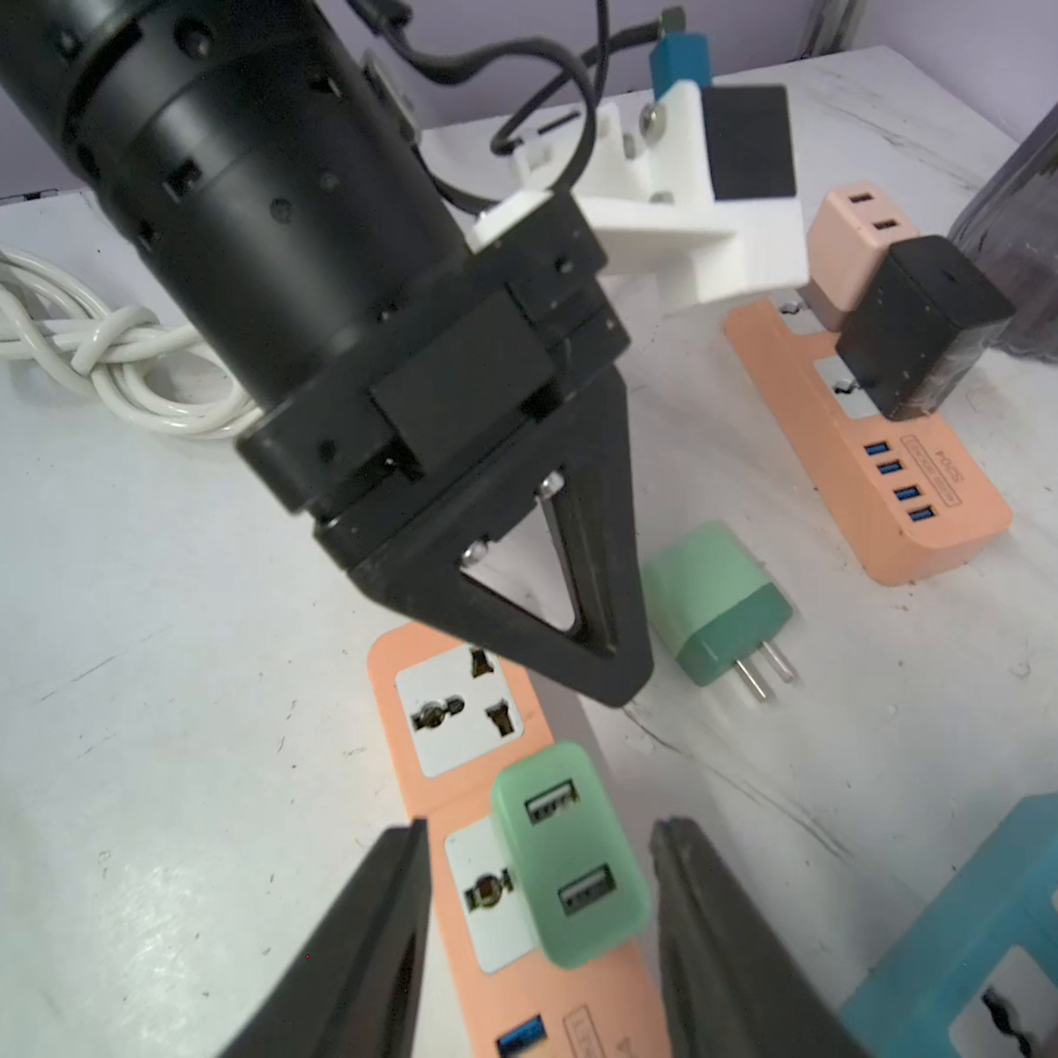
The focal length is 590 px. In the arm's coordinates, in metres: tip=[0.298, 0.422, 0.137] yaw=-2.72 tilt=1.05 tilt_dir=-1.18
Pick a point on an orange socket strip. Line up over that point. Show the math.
Orange socket strip: at (595, 1004)
Where the gripper would land: (527, 880)
Error right in the image ≈ 0.021 m
Error up in the image ≈ -0.022 m
Image right, in the arm's axes = (cos(yaw), sin(yaw)) = (cos(-2.72), sin(-2.72)) = (-0.912, -0.409)
Image up, in the arm's axes = (-sin(yaw), cos(yaw)) = (0.409, -0.912)
Move = error right · image right + error up · image up = 0.021 · (-0.912, -0.409) + (-0.022) · (0.409, -0.912) = (-0.028, 0.011) m
Target = tip + move = (0.298, 0.422) + (-0.028, 0.011) = (0.270, 0.433) m
Distance to move = √((-0.028)² + 0.011²) = 0.030 m
Lined up to begin with (within 0.02 m)? 0.030 ≥ 0.02, so no
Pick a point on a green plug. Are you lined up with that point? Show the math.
Green plug: at (718, 607)
Where the gripper would land: (527, 880)
Error right in the image ≈ 0.070 m
Error up in the image ≈ 0.086 m
Image right, in the arm's axes = (cos(yaw), sin(yaw)) = (cos(-2.72), sin(-2.72)) = (-0.912, -0.409)
Image up, in the arm's axes = (-sin(yaw), cos(yaw)) = (0.409, -0.912)
Move = error right · image right + error up · image up = 0.070 · (-0.912, -0.409) + 0.086 · (0.409, -0.912) = (-0.029, -0.107) m
Target = tip + move = (0.298, 0.422) + (-0.029, -0.107) = (0.269, 0.315) m
Distance to move = √((-0.029)² + (-0.107)²) = 0.111 m
Lined up (within 0.02 m)? 0.111 ≥ 0.02, so no
